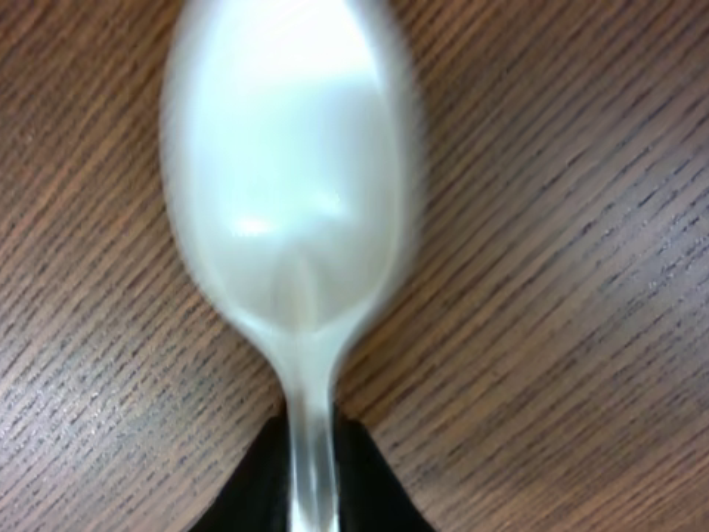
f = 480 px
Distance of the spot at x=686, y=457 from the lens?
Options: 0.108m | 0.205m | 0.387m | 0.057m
0.108m
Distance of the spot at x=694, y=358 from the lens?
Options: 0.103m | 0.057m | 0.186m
0.103m
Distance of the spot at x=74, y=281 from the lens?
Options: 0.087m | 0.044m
0.087m
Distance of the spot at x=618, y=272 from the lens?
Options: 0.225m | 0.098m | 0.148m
0.098m
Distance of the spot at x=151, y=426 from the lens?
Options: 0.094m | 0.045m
0.094m
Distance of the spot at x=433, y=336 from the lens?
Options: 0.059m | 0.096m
0.096m
